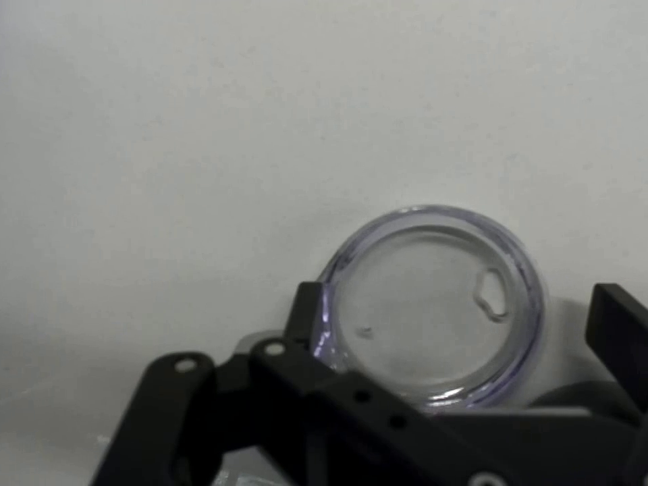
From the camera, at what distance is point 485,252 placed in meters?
0.17

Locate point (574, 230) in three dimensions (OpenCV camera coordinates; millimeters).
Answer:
(85, -4, 162)

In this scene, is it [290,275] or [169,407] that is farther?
[290,275]

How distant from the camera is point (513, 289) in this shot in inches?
6.62

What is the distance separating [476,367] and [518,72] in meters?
0.10

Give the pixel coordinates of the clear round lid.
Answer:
[428,378]

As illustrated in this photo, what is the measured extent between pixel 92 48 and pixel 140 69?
0.02 meters

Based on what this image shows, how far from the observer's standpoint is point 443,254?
0.17 metres

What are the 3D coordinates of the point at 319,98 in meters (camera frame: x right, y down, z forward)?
(-0.001, -0.046, 0.160)

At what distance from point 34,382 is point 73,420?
0.02 m

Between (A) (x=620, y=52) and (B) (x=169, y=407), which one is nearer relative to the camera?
(B) (x=169, y=407)

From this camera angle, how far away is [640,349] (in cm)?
12.4

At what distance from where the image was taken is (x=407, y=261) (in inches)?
6.69

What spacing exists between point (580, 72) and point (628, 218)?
51mm

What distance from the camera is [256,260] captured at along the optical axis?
175 millimetres

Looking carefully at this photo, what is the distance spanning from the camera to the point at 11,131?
171 mm

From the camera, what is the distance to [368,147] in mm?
162

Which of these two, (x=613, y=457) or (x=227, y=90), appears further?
(x=227, y=90)
